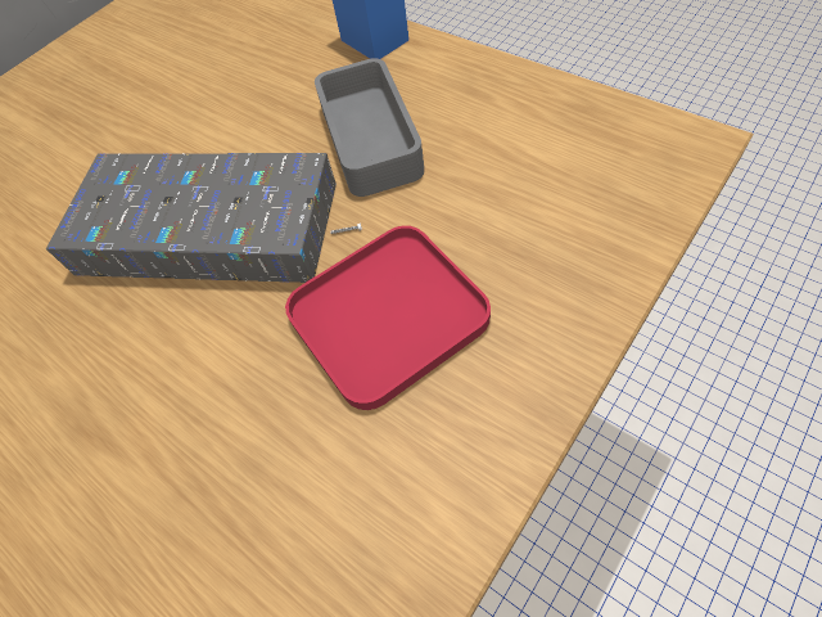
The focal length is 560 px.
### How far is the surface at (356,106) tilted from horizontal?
0°

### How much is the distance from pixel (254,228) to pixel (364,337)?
117 mm

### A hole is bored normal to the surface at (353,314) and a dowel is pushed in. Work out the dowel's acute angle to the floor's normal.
0°

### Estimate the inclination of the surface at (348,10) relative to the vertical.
0°

